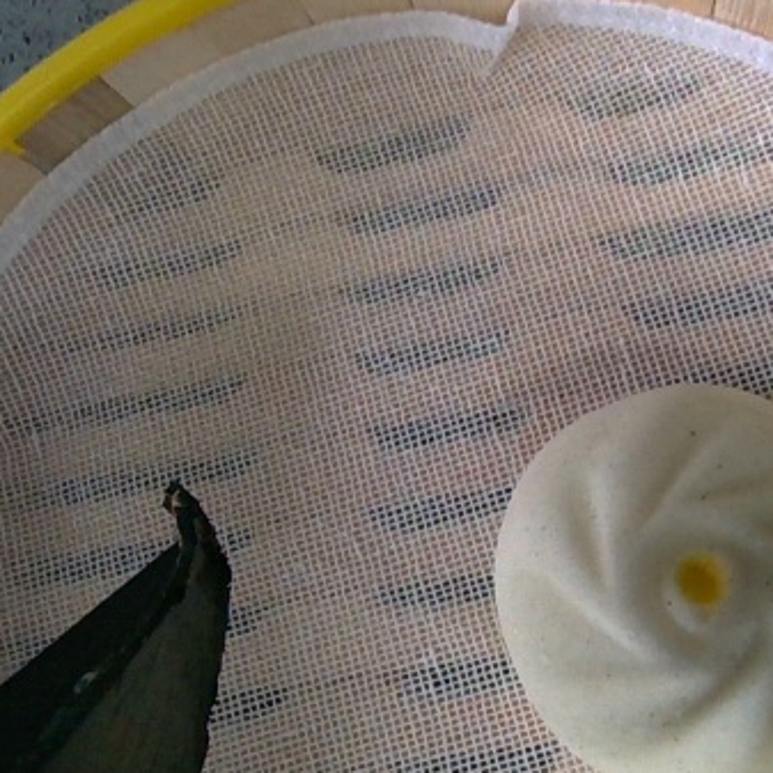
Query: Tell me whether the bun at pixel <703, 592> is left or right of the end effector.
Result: Right, judging by the image.
